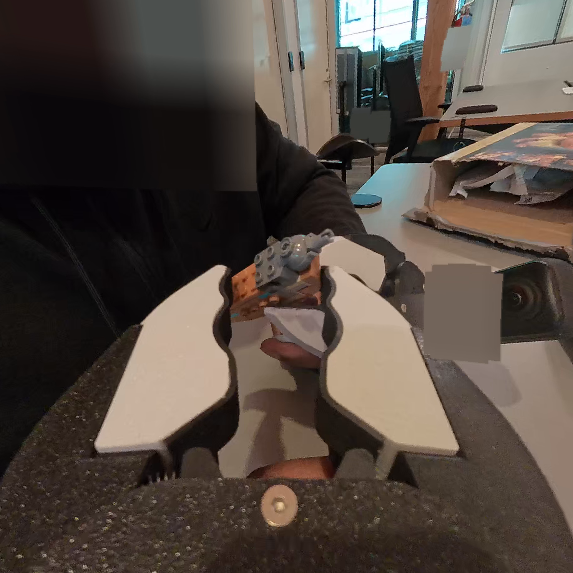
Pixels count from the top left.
> In terms of distance from the camera, does point (342,71) exceed point (39,386)? (Y/N)
Y.
> dist point (342,71) to point (90,201)?
189.1 centimeters.
> Guess how far point (90,201) is from the lens.
23.5 centimeters.
> Please tell me the depth of point (365,385) as seen from the camera.
7.5 centimeters.
> Measured from the camera, is point (260,438) farther than point (449,111)? (Y/N)
N.
> I want to know how far point (426,69) is from the camera.
246.6 centimeters.
